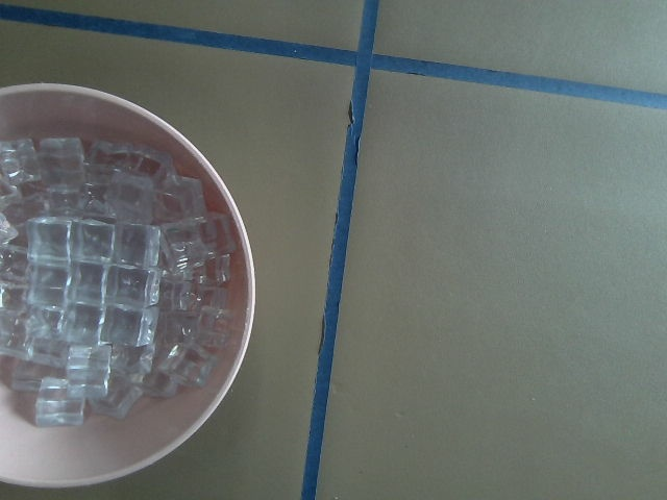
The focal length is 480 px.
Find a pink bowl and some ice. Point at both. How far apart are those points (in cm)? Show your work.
Pink bowl: at (107, 448), depth ≈ 26.8 cm
Ice: at (56, 408), depth ≈ 28.2 cm
Difference in the image plane ≈ 4.1 cm
Depth difference = 28.2 - 26.8 = 1.4 cm
Total distance = √(difference in the image plane² + depth difference²) = √(4.1² + 1.4²) = 4.3 cm
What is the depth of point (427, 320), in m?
0.341
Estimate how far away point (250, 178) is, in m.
0.332
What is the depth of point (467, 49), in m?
0.332
